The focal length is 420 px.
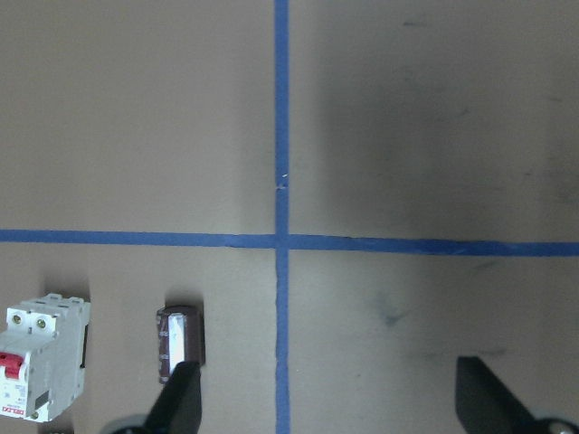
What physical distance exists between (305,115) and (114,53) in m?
0.14

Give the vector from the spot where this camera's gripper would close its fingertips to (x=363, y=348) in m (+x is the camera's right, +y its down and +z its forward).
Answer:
(0.038, 0.036, 0.139)

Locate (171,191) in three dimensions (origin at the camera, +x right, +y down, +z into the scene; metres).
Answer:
(-0.088, -0.018, 0.303)

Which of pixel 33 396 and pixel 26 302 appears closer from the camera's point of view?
pixel 33 396

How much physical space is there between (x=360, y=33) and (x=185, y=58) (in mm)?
123

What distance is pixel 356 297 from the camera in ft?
0.98

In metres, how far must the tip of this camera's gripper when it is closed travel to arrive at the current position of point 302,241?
0.14

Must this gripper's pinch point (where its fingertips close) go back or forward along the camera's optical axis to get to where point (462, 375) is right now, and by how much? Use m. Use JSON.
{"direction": "back", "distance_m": 0.021}

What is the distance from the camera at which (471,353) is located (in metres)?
0.29

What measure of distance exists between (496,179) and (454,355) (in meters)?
0.13

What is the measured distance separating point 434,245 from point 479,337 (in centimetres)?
7.2

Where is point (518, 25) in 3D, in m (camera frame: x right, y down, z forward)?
(0.150, -0.127, 0.278)

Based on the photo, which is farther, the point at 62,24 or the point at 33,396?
the point at 62,24

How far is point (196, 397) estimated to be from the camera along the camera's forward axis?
0.14m

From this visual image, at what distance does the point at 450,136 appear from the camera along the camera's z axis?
28.5 cm

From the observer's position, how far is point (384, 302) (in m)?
0.30

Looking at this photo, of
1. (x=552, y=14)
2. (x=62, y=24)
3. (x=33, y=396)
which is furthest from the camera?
(x=62, y=24)

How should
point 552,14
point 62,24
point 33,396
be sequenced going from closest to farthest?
point 33,396
point 552,14
point 62,24

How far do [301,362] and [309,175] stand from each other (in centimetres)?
13.5

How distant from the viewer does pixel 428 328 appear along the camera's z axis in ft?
0.96

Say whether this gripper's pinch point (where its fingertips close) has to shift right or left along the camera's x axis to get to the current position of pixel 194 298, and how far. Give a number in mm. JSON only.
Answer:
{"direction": "left", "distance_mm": 84}

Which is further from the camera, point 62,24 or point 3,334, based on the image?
point 62,24

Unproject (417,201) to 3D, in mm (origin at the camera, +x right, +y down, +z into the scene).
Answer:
(86, -10, 290)

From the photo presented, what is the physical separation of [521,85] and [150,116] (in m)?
0.26

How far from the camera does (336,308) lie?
0.30 meters

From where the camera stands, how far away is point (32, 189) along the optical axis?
1.023ft

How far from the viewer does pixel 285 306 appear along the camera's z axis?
11.89 inches
